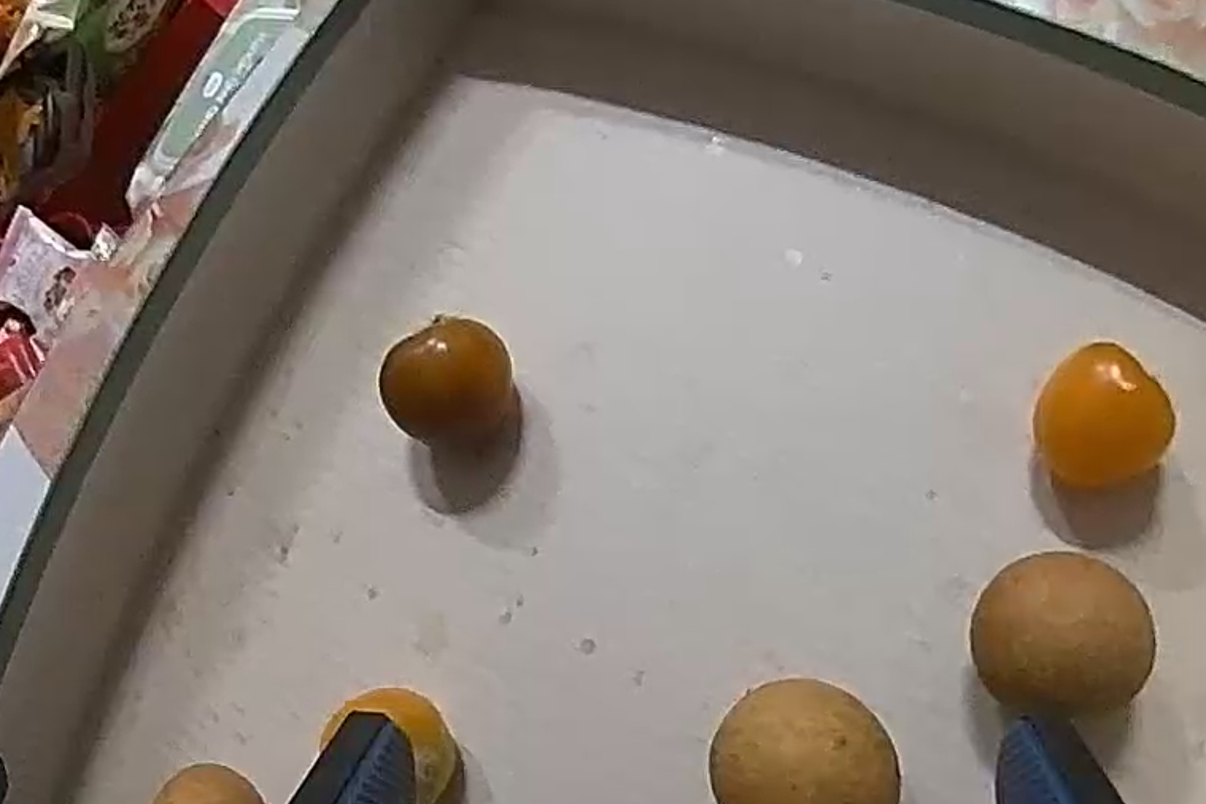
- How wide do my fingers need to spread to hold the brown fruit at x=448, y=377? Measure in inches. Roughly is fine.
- The brown fruit at x=448, y=377: about 1 in.
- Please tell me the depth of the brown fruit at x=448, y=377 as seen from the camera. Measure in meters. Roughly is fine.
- The depth is 0.15 m.
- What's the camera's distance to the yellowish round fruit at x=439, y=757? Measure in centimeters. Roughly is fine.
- I'd estimate 15 cm.
